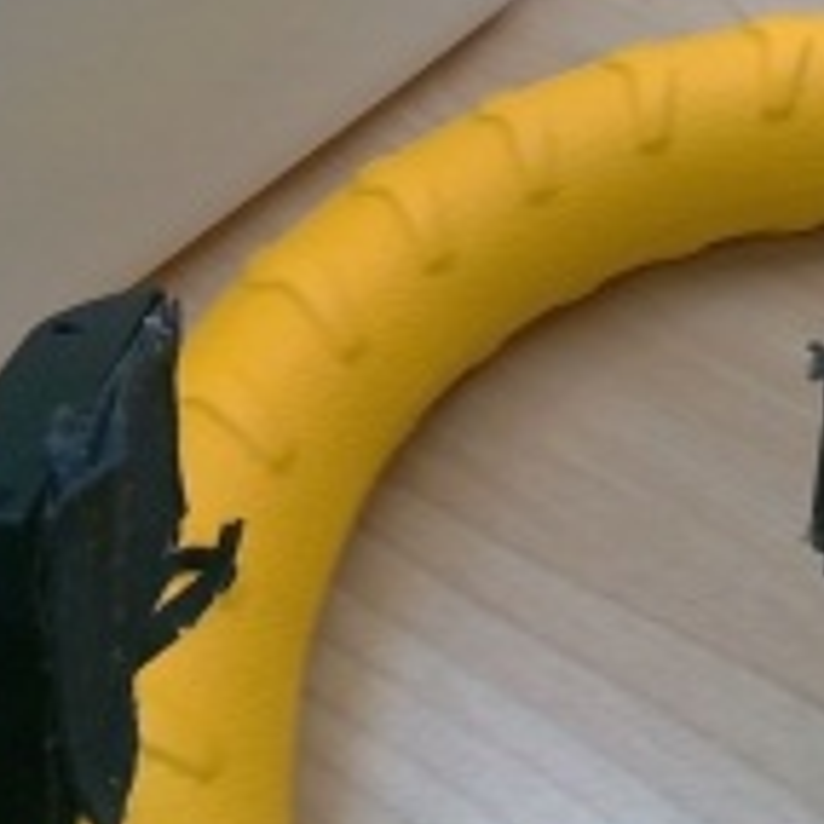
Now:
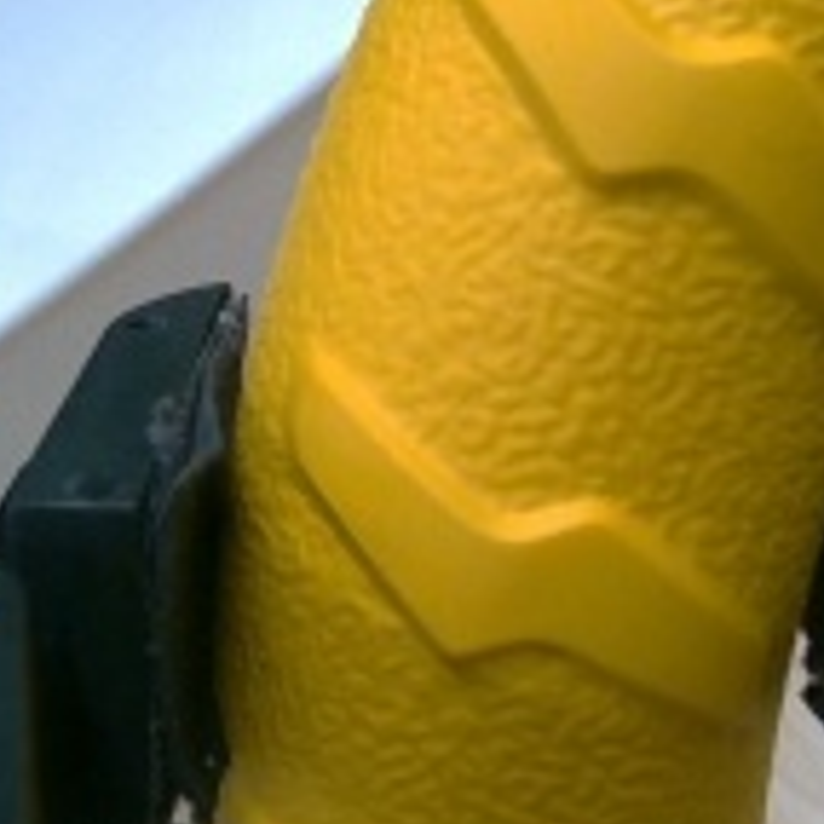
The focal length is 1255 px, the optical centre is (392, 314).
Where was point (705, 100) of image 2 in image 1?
moved
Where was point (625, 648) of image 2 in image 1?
moved
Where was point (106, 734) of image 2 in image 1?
on the gripper
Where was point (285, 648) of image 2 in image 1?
moved
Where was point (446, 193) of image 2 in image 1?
moved
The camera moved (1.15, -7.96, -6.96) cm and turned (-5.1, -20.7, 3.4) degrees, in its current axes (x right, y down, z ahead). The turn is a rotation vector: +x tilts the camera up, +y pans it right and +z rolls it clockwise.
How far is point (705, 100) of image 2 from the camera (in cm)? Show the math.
Same point in image 1: it moved, so can't triangulate
Depth ≈ 6.4 cm
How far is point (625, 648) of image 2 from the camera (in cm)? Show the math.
Same point in image 1: it moved, so can't triangulate
Depth ≈ 6.9 cm
